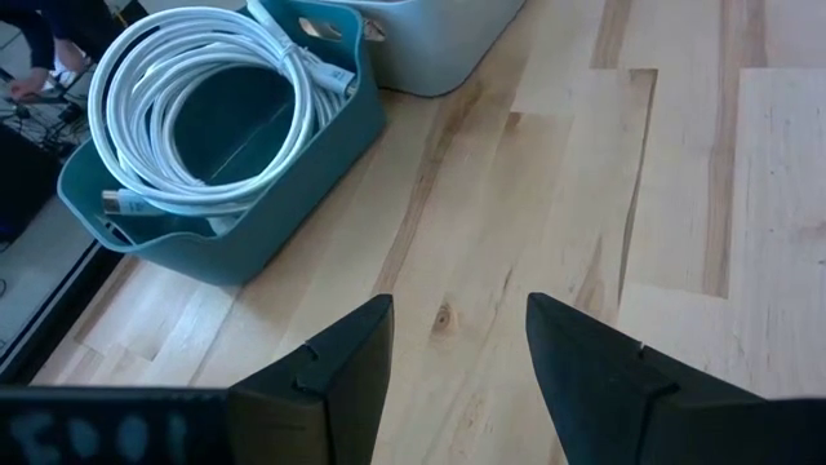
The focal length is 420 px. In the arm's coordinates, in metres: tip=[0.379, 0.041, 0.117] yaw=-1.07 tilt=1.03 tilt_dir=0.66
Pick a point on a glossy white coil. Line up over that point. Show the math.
Glossy white coil: at (208, 109)
Where the gripper would land: (499, 416)
Offset right in the image ≈ -0.192 m
Offset up in the image ≈ 0.224 m
Image right, in the arm's axes = (cos(yaw), sin(yaw)) = (cos(-1.07), sin(-1.07)) = (0.480, -0.877)
Image up, in the arm's axes = (-sin(yaw), cos(yaw)) = (0.877, 0.480)
Move = offset right × image right + offset up × image up = -0.192 × (0.480, -0.877) + 0.224 × (0.877, 0.480) = (0.104, 0.276) m
New position = tip + move = (0.379, 0.041) + (0.104, 0.276) = (0.483, 0.317) m
Length of the move = √(0.104² + 0.276²) = 0.295 m
Lined up before the move (within 0.02 m)? 0.295 ≥ 0.02, so no
